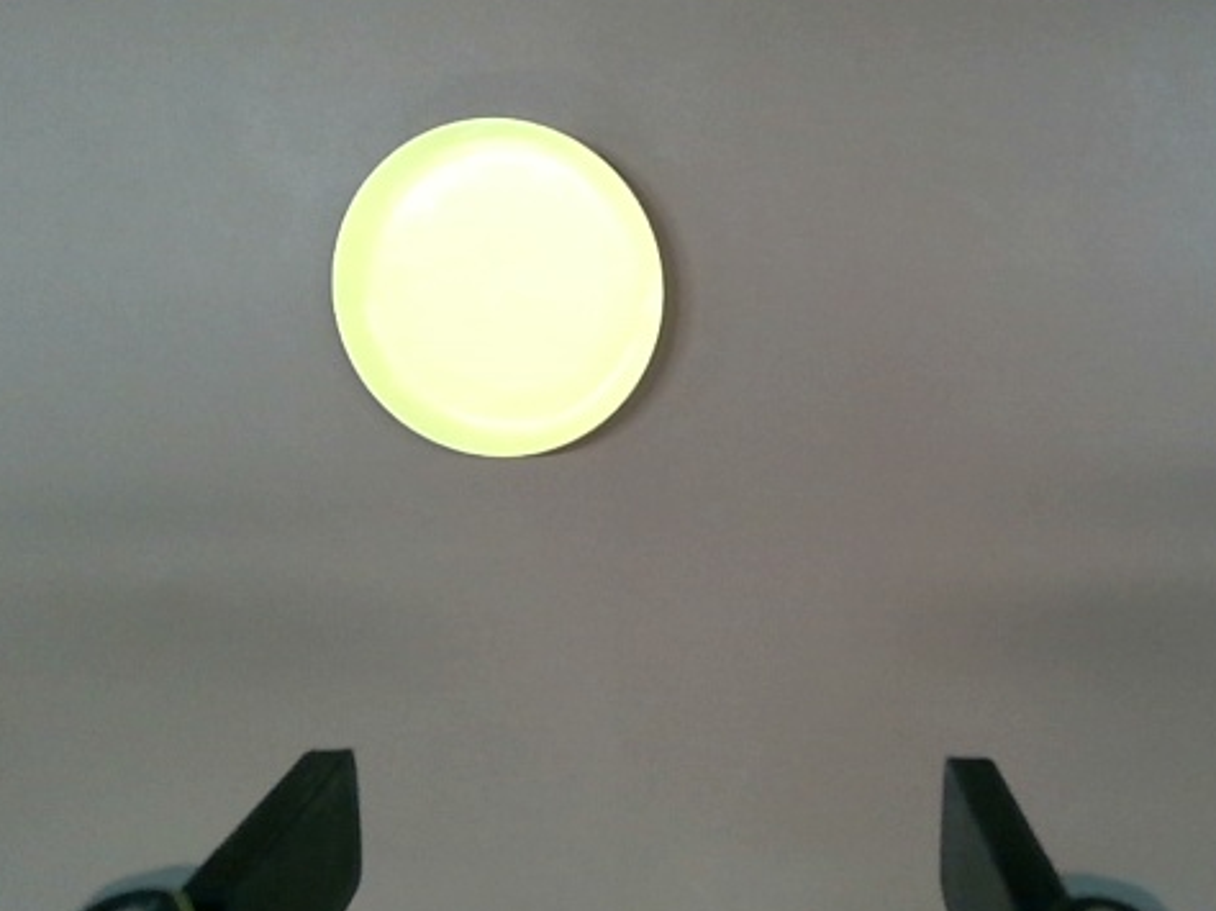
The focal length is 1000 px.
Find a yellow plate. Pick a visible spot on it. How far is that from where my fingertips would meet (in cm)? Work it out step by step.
Where the fingertips would meet: pixel (661, 778), depth ≈ 16.4 cm
Yellow plate: pixel (496, 257), depth ≈ 55.7 cm
Forward = object depth - fingertip depth = 55.7 - 16.4 = 39.3 cm
Right of the fingertips ≈ -11.9 cm
Down from the fingertips ≈ -14.9 cm
Distance = sqrt(forward^2 + right^2 + down^2) = sqrt(39.3^2 + (-11.9)^2 + (-14.9)^2) = 43.7 cm
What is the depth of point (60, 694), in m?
0.614
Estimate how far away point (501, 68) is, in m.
0.549
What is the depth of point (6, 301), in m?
0.583
